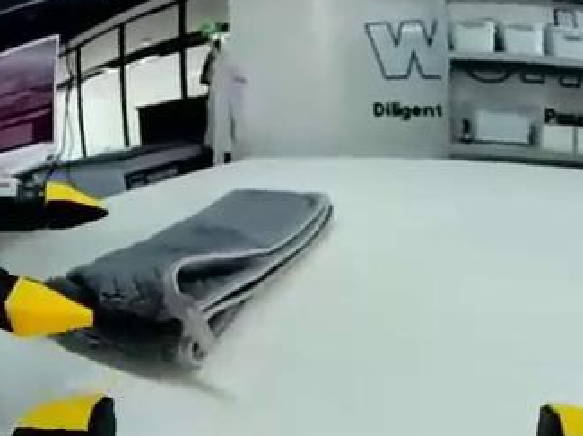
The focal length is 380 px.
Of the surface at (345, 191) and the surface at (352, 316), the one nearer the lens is the surface at (352, 316).
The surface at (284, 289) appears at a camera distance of 0.32 meters.
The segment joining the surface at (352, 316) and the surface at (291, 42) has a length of 2.81 meters.
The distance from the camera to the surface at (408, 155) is 2.74 meters.
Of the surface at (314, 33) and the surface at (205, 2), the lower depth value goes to the surface at (314, 33).
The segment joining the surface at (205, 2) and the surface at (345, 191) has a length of 3.80 meters.
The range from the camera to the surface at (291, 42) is 2.69 meters.
